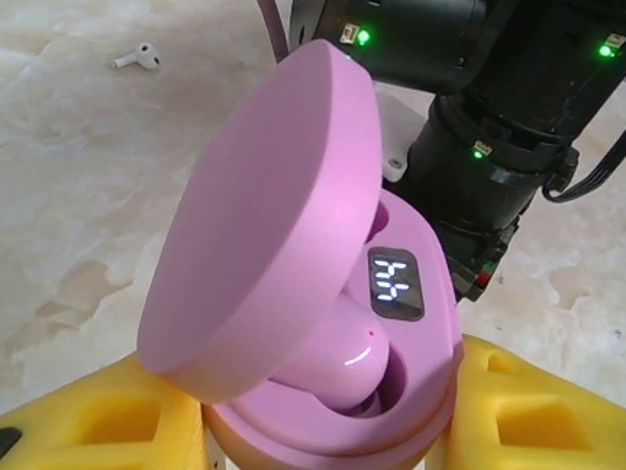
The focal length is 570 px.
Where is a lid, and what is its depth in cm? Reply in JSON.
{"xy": [265, 240], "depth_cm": 6.0}
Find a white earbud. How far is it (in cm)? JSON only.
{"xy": [147, 57], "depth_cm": 39.7}
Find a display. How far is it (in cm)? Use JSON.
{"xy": [394, 269], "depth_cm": 9.4}
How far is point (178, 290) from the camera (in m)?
0.07
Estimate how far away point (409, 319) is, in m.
0.09
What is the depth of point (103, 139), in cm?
35.0
